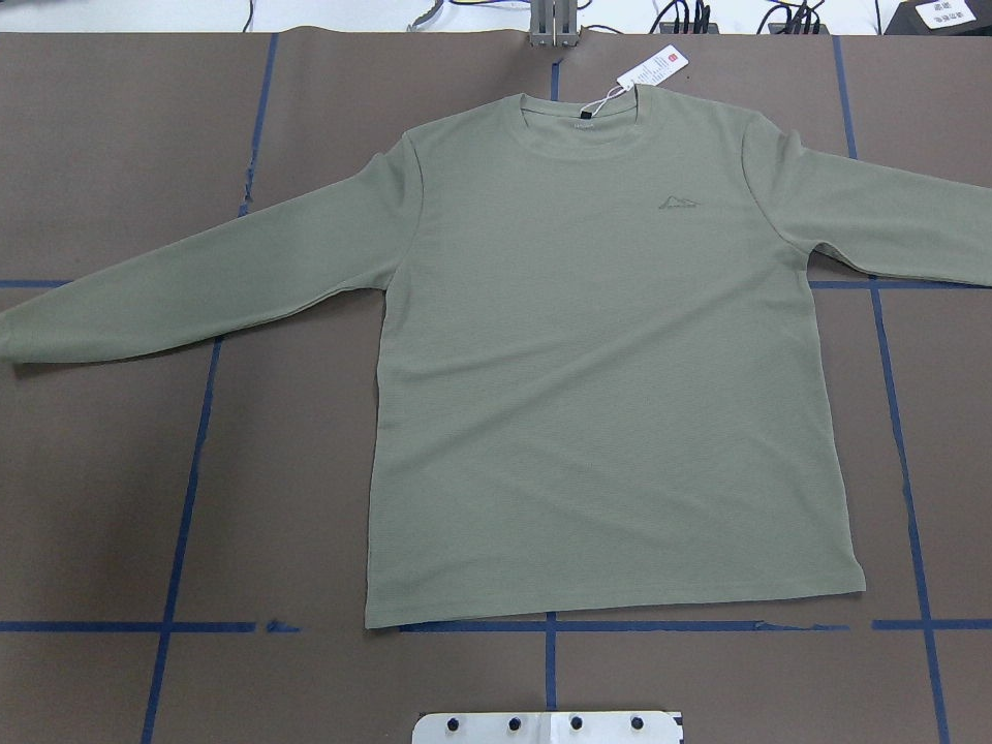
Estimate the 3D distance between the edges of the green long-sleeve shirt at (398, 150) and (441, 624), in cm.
59.8
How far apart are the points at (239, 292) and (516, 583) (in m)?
0.490
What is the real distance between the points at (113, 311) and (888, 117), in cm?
103.4
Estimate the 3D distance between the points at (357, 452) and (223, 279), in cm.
28.7
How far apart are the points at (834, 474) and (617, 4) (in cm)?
85.4
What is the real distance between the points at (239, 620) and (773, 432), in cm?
61.4
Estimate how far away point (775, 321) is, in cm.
88.3
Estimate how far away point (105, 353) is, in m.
0.852
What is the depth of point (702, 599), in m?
0.765
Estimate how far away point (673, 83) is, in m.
1.016
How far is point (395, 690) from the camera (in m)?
0.734
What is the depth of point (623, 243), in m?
0.924
